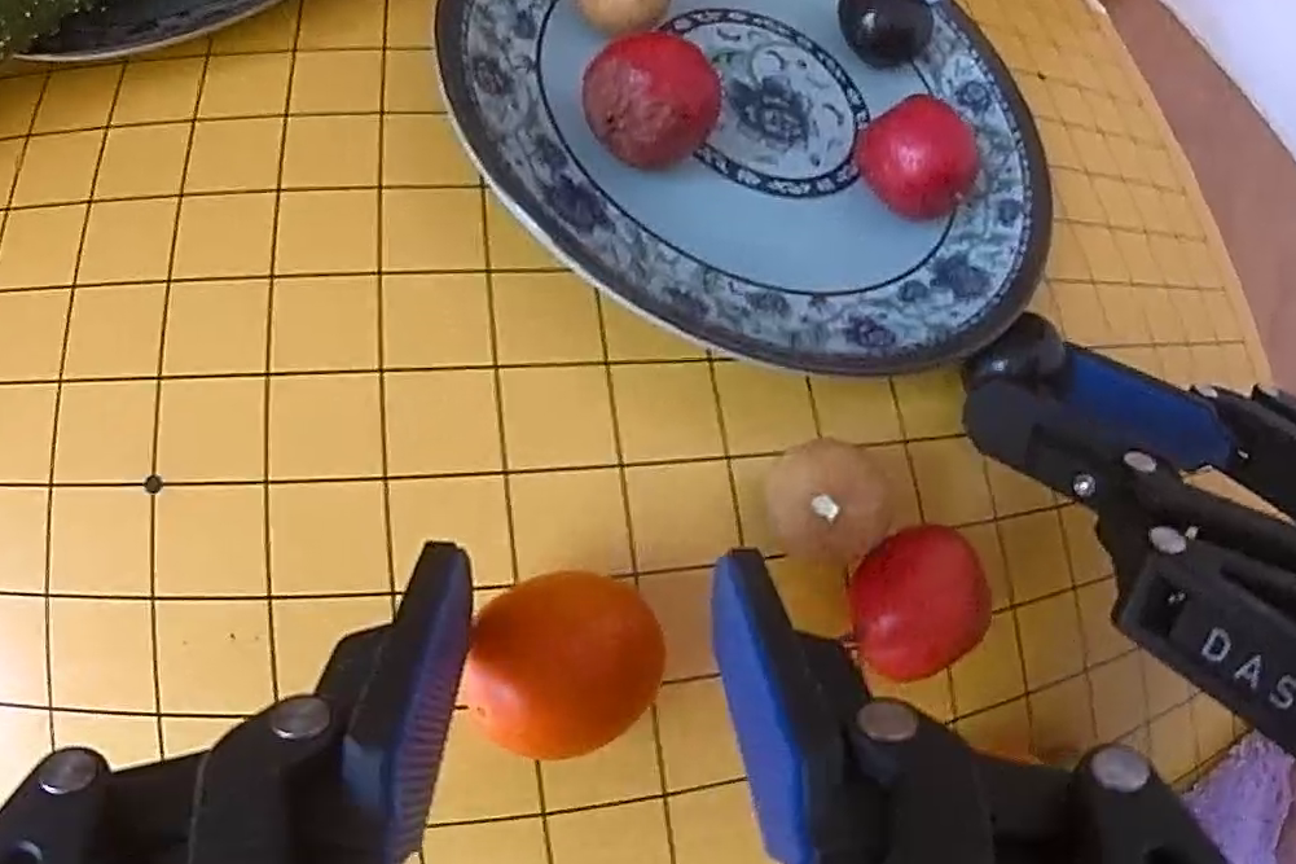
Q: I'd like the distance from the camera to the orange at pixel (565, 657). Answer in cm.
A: 11.7 centimeters
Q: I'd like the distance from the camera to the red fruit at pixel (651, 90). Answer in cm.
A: 16.2 centimeters
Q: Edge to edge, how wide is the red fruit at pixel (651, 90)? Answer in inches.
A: 1.2 inches
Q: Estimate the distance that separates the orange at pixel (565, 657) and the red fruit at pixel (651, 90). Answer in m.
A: 0.114 meters
